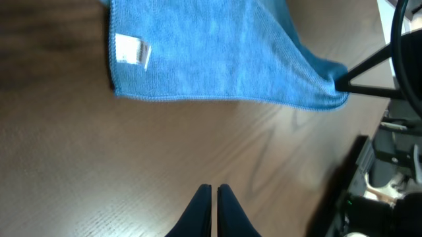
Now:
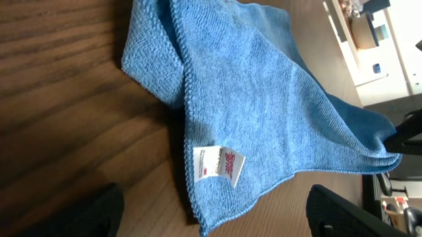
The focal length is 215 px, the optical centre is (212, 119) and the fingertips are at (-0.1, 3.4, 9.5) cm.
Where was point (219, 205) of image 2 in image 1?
[142, 85]
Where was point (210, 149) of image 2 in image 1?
[132, 39]
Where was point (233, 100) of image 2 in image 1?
[168, 12]
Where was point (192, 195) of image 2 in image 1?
[113, 67]
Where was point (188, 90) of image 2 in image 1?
out of view
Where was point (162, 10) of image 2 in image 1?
out of view
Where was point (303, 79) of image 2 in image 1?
[263, 15]
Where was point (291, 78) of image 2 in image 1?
[246, 7]
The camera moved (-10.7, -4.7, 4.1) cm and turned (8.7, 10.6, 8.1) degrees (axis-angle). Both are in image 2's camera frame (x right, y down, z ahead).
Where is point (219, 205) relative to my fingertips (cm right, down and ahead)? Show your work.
Same point in image 1: (142, 85)
Lens distortion: small
Without the rotation = (142, 85) rotated by (-8.7, -10.6, -8.1) degrees = (93, 130)
Parallax in x = 93 - 219 = -126 px
Pixels from centre = 93 - 212 = -119 px
Depth = (focal length · move right - pixels from centre · move ahead) / parallax = (215 · (-10.7) - (-119) · 4.1) / (-126) = (-2300.5 - (-487.9)) / (-126) = -1812.6 / (-126) = 14.4 cm
Right of the camera = (x - centre x) · depth / focal length = (219 - 212) · 14.4 / 215 = 0.5 cm
Down from the camera = (y - centre y) · depth / focal length = (205 - 119) · 14.4 / 215 = 5.8 cm
From the fingertips = (right, down, depth) - fingertips = (0.5, 5.8, 14.4) - (-0.1, 3.4, 9.5) = (0.6, 2.4, 4.9) cm
If I closed now, would that point be between the fingertips? no
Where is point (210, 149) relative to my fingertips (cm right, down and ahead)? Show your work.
Same point in image 1: (132, 39)
Lens distortion: small
Without the rotation = (132, 39) rotated by (-8.7, -10.6, -8.1) degrees = (78, 84)
Parallax in x = 78 - 210 = -132 px
Pixels from centre = 78 - 212 = -134 px
Depth = (focal length · move right - pixels from centre · move ahead) / parallax = (215 · (-10.7) - (-134) · 4.1) / (-132) = (-2300.5 - (-549.4)) / (-132) = -1751.1 / (-132) = 13.3 cm
Right of the camera = (x - centre x) · depth / focal length = (210 - 212) · 13.3 / 215 = -0.1 cm
Down from the camera = (y - centre y) · depth / focal length = (149 - 119) · 13.3 / 215 = 1.9 cm
From the fingertips = (right, down, depth) - fingertips = (-0.1, 1.9, 13.3) - (-0.1, 3.4, 9.5) = (0.0, -1.5, 3.8) cm
If I closed now, would that point be between the fingertips? no
